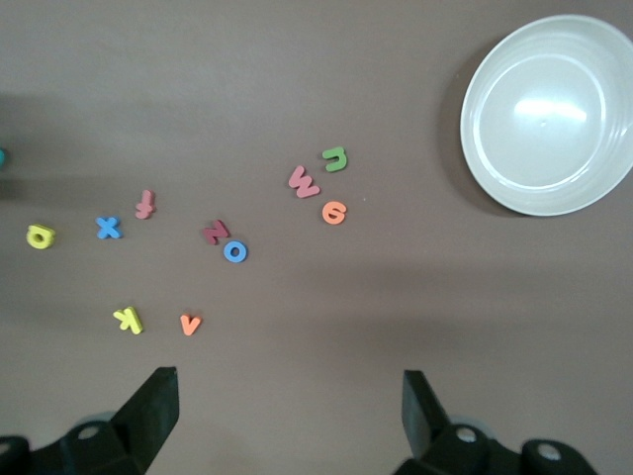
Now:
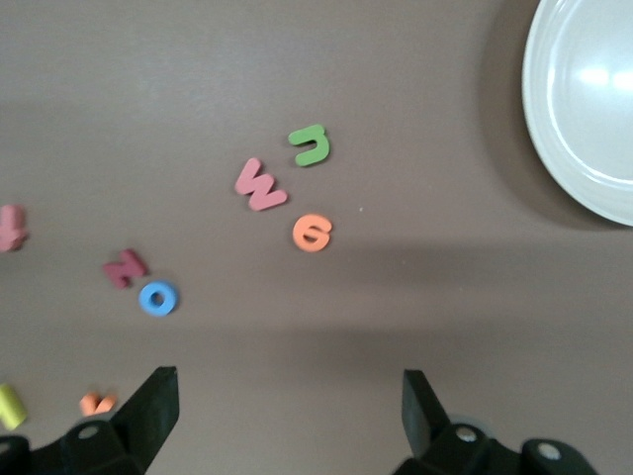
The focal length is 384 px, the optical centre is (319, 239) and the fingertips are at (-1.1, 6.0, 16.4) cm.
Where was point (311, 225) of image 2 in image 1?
[333, 208]
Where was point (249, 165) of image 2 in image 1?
[298, 170]
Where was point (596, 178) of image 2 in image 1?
[507, 184]
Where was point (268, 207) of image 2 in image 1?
[308, 196]
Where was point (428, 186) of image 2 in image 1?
[406, 186]
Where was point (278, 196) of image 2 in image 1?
[314, 189]
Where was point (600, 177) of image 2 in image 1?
[509, 183]
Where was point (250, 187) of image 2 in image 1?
[297, 183]
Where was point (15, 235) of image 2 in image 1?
[149, 208]
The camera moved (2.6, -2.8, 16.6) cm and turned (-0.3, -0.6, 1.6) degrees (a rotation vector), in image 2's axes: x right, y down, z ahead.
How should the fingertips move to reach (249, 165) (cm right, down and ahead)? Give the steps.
Match in image 1: (298, 170)
Lens distortion: small
With the camera's turn undone = (298, 170) rotated by (0.3, 0.6, -1.6) degrees = (300, 169)
Shift in x = 300 - 249 = 51 px
Pixels from centre = 300 - 319 = -19 px
Depth = (focal length * move right - pixels from centre * move ahead) / shift = (384 * 2.6 - (-19) * 16.6) / 51 = (998.4 - (-315.4)) / 51 = 1313.8 / 51 = 25.8 cm
Right of the camera = (x - centre x) * depth / focal length = (249 - 319) * 25.8 / 384 = -4.7 cm
Down from the camera = (y - centre y) * depth / focal length = (165 - 239) * 25.8 / 384 = -5.0 cm
Offset = (right, down, depth) - fingertips = (-4.7, -5.0, 25.8) - (-1.1, 6.0, 16.4) = (-3.6, -11.0, 9.4) cm
If I closed now, would that point be between the fingertips? no
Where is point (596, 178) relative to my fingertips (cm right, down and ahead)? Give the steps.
Match in image 1: (507, 184)
Lens distortion: small
With the camera's turn undone = (507, 184) rotated by (0.3, 0.6, -1.6) degrees = (511, 176)
Shift in x = 511 - 596 = -85 px
Pixels from centre = 511 - 319 = 192 px
Depth = (focal length * move right - pixels from centre * move ahead) / shift = (384 * 2.6 - 192 * 16.6) / (-85) = (998.4 - 3187.2) / (-85) = -2188.8 / (-85) = 25.8 cm
Right of the camera ~ 18.9 cm
Down from the camera ~ -4.1 cm
Offset = (right, down, depth) - fingertips = (18.9, -4.1, 25.8) - (-1.1, 6.0, 16.4) = (20.0, -10.1, 9.4) cm
If I closed now, would that point be between the fingertips? no
